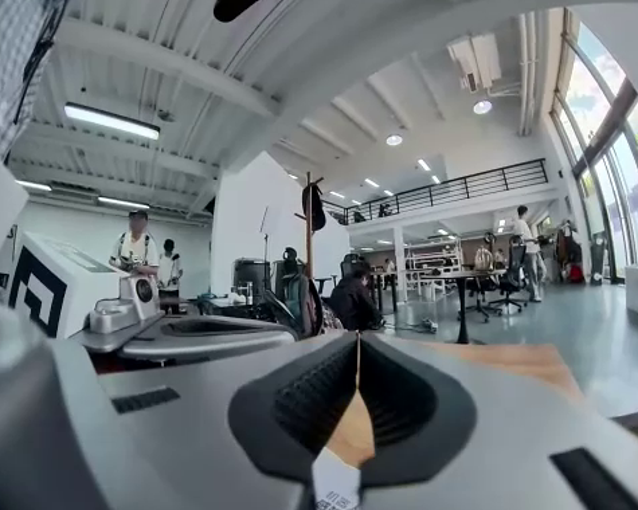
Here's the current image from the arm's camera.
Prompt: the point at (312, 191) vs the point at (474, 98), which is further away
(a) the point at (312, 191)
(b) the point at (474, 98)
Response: (b) the point at (474, 98)

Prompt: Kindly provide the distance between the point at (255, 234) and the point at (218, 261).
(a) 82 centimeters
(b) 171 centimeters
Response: (a) 82 centimeters

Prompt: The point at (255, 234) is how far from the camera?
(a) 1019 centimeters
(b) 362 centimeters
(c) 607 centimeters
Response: (b) 362 centimeters

